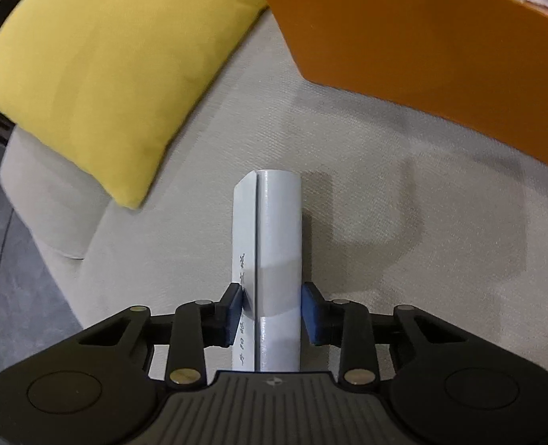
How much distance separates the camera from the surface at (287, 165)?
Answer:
19.1 centimeters
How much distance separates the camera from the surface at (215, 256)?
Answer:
19.9 centimeters
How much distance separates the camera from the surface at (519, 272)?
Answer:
12.2 centimeters
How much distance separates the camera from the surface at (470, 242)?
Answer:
13.8 centimeters
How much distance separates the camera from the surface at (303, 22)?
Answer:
14.4 centimeters
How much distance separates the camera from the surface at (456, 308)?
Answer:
13.4 centimeters
